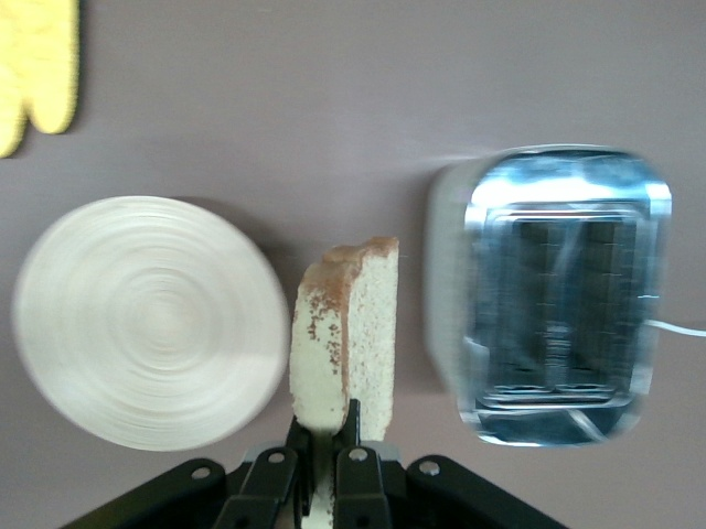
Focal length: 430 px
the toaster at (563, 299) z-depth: 335mm.
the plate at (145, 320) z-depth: 502mm.
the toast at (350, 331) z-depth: 136mm.
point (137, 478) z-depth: 558mm.
